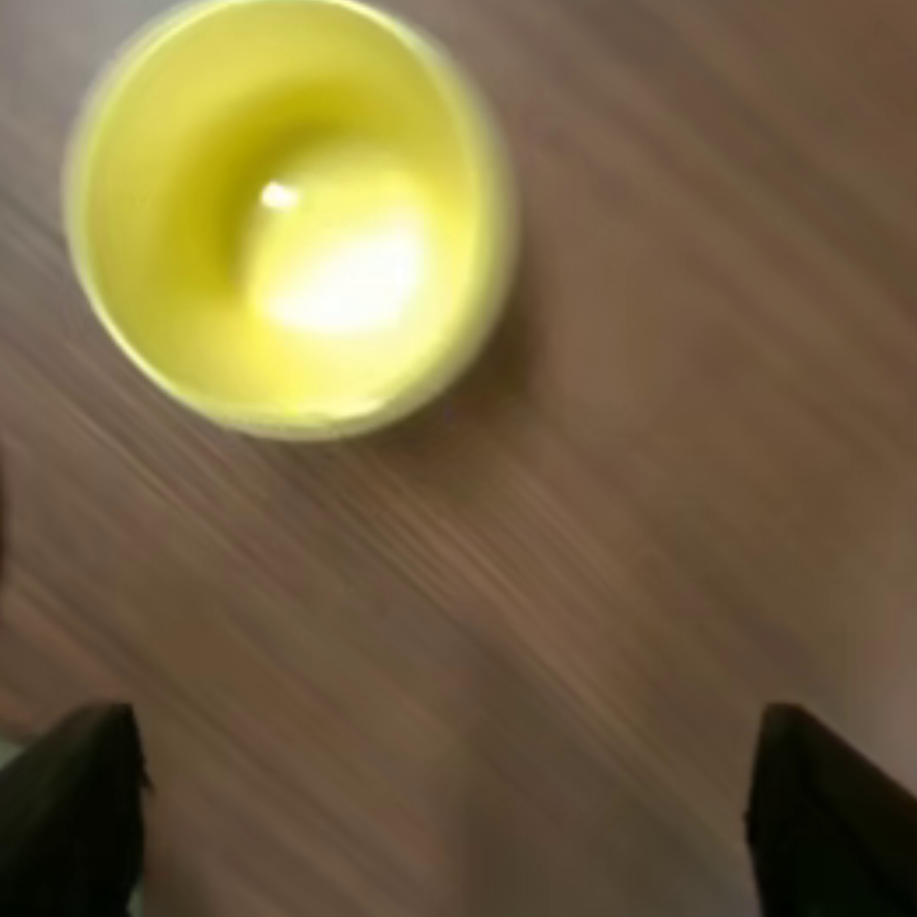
1. If the camera pans right, will the yellow cup drift toward the middle of the frame?
No.
2. Pulling the yellow cup toward the side edge of the photo it's closest to: right or left?
Left.
